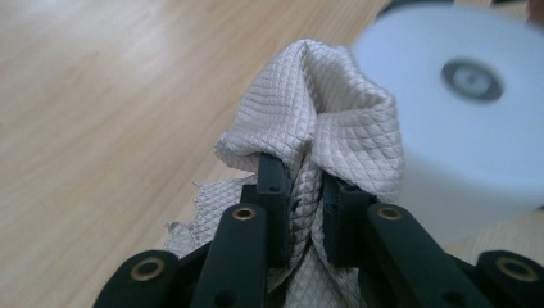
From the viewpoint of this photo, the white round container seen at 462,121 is 8 cm away.
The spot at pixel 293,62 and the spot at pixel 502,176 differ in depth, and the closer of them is the spot at pixel 502,176.
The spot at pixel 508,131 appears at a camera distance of 8 cm.
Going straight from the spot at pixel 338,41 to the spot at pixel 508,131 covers 22 cm.
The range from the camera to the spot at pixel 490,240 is 18 cm.
